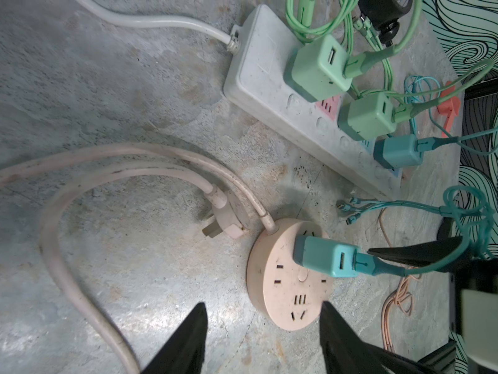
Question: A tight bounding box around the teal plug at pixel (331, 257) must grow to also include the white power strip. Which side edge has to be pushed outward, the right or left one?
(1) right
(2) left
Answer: (2)

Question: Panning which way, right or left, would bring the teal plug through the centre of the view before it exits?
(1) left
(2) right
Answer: (2)

